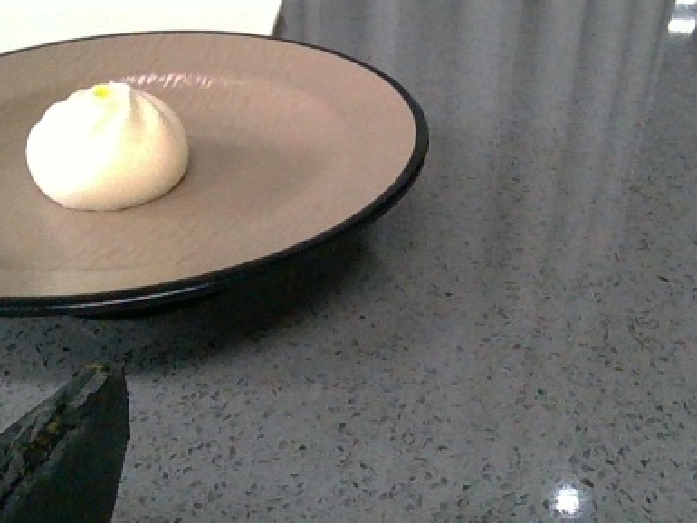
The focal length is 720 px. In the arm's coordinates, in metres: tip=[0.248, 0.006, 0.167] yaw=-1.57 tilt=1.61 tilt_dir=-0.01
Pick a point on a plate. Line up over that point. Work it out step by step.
Plate: pixel (308, 171)
Where the gripper would land: below the picture
Error right in the picture ~ -0.024 m
Error up in the picture ~ 0.184 m
Picture right, in the arm's axes = (cos(yaw), sin(yaw)) = (cos(-1.57), sin(-1.57)) = (0.001, -1.000)
Picture up, in the arm's axes = (-sin(yaw), cos(yaw)) = (1.000, 0.001)
Move = error right * picture right + error up * picture up = -0.024 * (0.001, -1.000) + 0.184 * (1.000, 0.001) = (0.184, 0.024) m
New position = tip + move = (0.248, 0.006) + (0.184, 0.024) = (0.432, 0.030) m
Length of the move = sqrt(0.184**2 + 0.024**2) = 0.186 m
Lined up before moving (within 0.02 m)? 0.186 >= 0.02, so no
